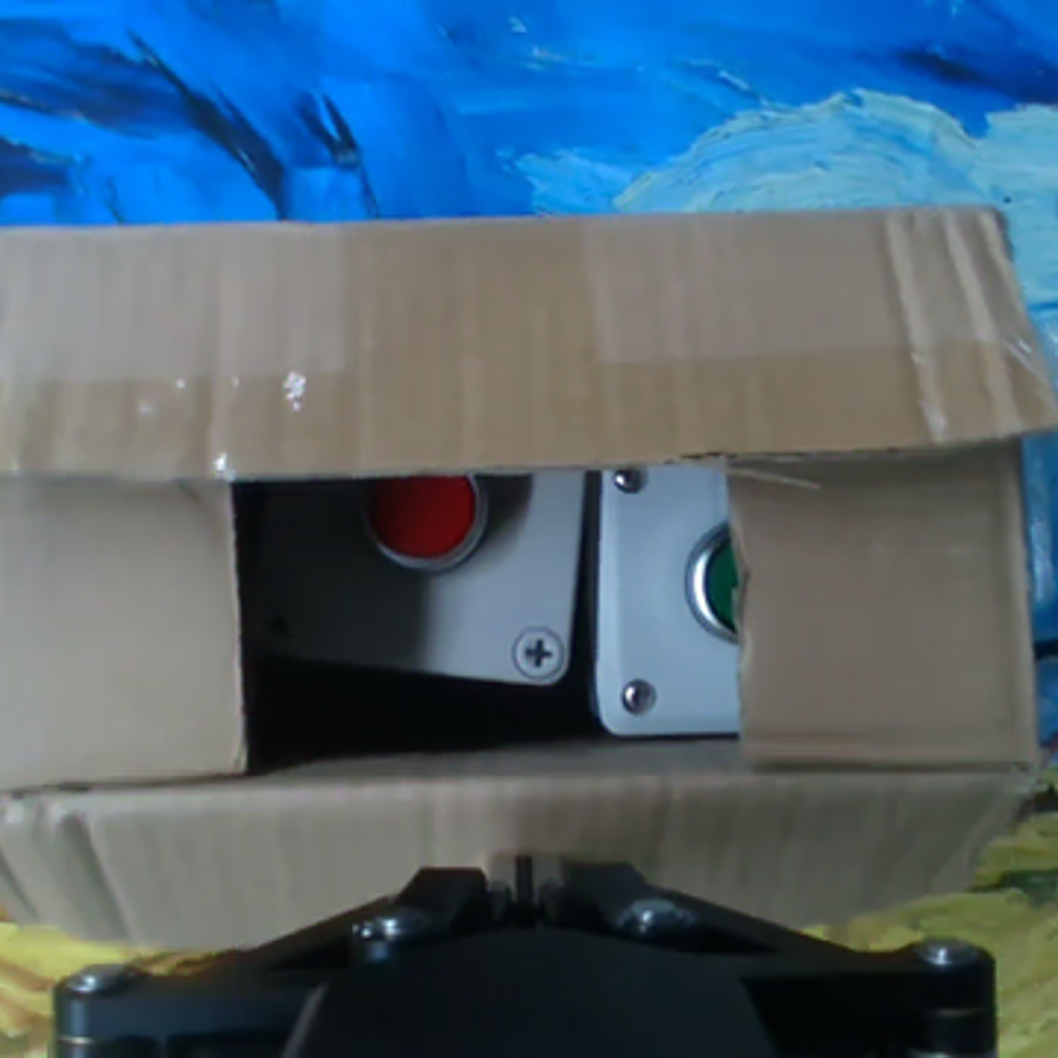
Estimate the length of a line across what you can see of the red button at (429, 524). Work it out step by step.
Actual size ≈ 2.6 cm
Endpoints: (368, 524), (486, 524)
Size in the image = 486 - 368 = 118 px
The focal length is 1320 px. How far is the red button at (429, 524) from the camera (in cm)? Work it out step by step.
Depth = focal length × actual size / size in the image = 1320 × 2.6 / 118 = 29.1 cm
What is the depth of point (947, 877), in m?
0.250
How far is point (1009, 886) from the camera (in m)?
0.389
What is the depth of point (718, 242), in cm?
25.4
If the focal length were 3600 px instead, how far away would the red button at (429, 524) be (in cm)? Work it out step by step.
Depth = focal length × actual size / size in the image = 3600 × 2.6 / 118 = 79.3 cm
